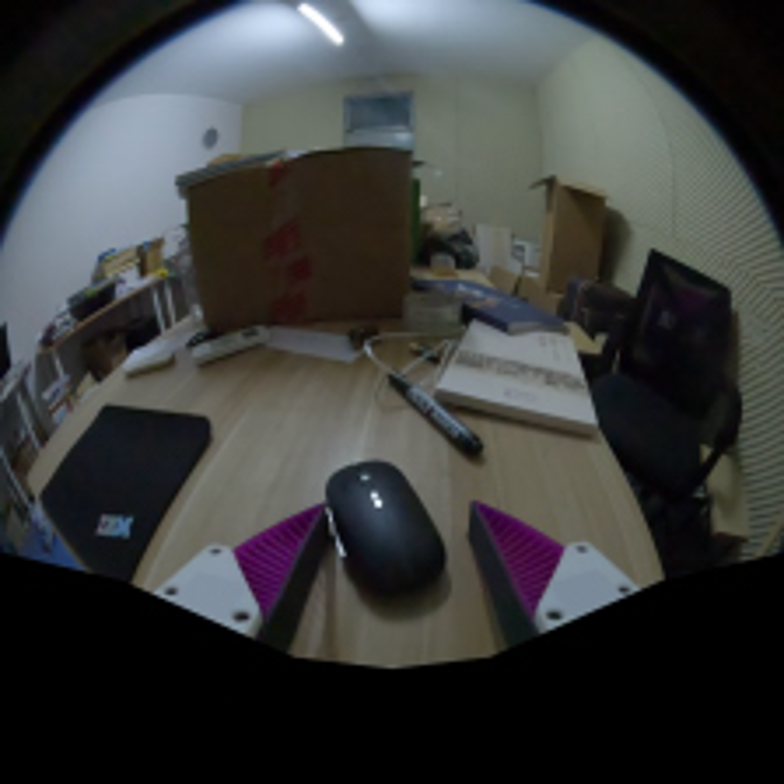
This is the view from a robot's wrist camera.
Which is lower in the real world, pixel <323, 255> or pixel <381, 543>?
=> Pixel <381, 543> is lower.
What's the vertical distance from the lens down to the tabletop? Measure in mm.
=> The camera is at 182 mm.
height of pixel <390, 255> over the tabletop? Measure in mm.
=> Its height is 114 mm.
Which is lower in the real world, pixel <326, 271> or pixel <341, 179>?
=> It's pixel <326, 271>.
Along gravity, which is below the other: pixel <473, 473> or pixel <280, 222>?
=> It's pixel <473, 473>.
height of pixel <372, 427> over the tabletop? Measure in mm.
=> Its height is 0 mm.
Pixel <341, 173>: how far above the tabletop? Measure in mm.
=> Its height is 261 mm.
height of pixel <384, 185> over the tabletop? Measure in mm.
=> Its height is 235 mm.
